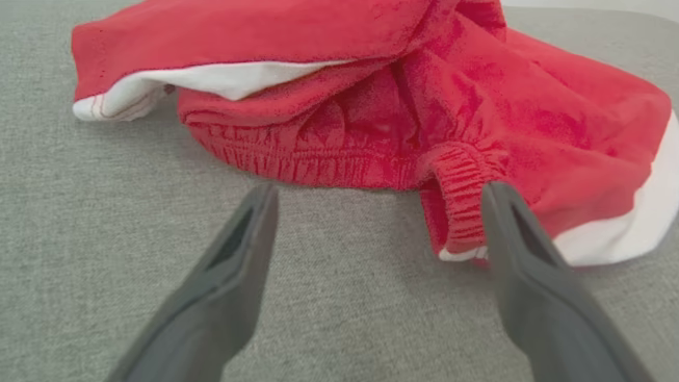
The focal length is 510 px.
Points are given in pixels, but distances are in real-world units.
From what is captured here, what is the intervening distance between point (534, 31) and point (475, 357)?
33.6 cm

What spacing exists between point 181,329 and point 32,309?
10.8 centimetres

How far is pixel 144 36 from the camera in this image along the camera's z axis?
0.198 metres

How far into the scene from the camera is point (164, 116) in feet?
0.770

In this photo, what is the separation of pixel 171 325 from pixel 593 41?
0.454 m

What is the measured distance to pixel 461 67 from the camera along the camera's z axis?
0.218 meters

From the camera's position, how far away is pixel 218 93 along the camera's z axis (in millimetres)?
183

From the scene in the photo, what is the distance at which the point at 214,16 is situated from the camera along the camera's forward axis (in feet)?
0.614

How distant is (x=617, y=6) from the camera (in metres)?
0.768

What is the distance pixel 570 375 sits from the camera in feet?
0.220

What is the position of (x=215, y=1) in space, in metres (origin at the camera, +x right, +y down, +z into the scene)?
(-0.046, -0.072, 0.194)

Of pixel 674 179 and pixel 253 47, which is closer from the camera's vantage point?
pixel 253 47

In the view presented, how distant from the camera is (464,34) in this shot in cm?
22.6

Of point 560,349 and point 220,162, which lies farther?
point 220,162

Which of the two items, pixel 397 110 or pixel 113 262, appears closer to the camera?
pixel 113 262

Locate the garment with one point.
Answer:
[384, 47]

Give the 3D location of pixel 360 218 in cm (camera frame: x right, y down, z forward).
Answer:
(0.9, 1.1, 20.7)

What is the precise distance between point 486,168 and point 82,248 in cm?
13.8
